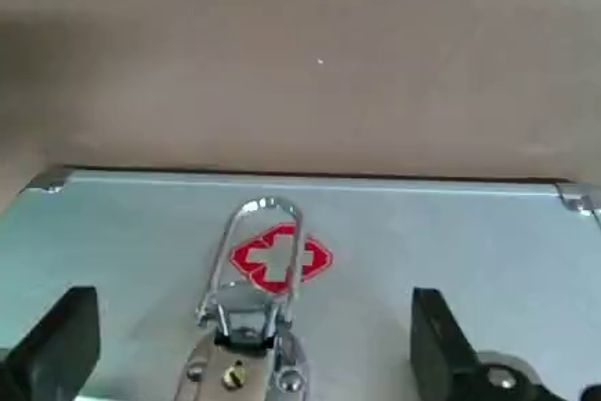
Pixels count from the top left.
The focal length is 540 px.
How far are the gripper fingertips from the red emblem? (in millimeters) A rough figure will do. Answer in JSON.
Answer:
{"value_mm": 24}
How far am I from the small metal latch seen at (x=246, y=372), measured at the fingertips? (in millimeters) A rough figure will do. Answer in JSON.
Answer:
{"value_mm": 27}
